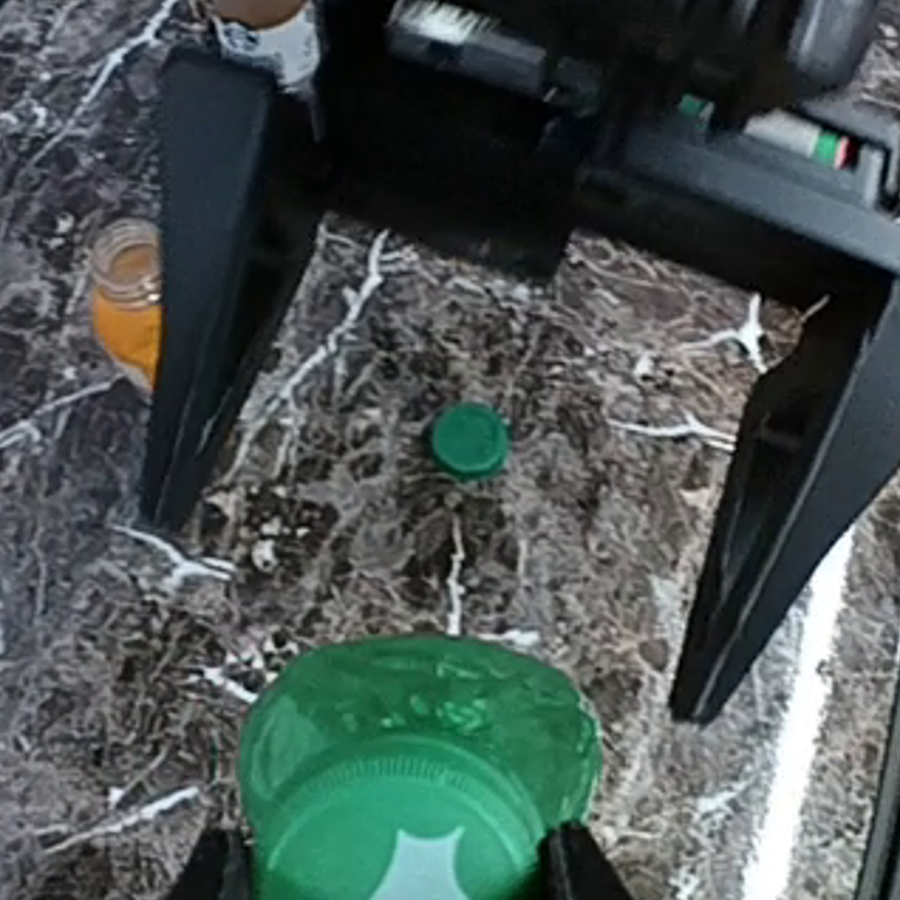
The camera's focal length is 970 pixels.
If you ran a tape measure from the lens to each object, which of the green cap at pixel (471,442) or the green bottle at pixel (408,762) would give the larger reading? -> the green cap
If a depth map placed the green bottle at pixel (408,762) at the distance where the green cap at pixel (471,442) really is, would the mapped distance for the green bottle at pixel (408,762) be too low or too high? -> too high
